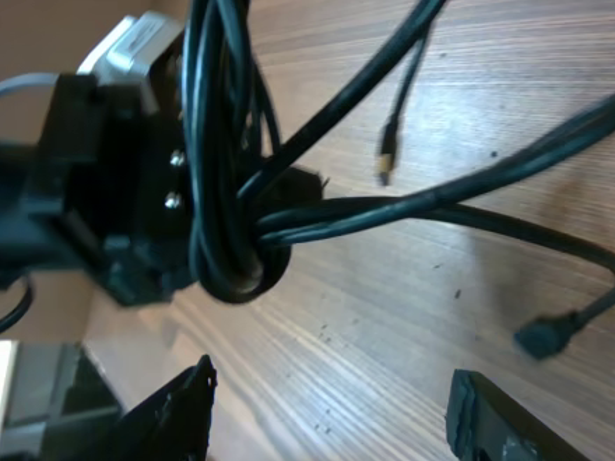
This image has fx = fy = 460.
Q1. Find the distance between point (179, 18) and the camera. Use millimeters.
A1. approx. 706 mm

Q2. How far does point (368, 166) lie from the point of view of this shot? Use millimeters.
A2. approx. 390 mm

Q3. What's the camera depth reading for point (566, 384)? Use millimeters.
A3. approx. 257 mm

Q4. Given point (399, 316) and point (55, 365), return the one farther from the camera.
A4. point (55, 365)

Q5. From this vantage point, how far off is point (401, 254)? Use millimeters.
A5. approx. 354 mm

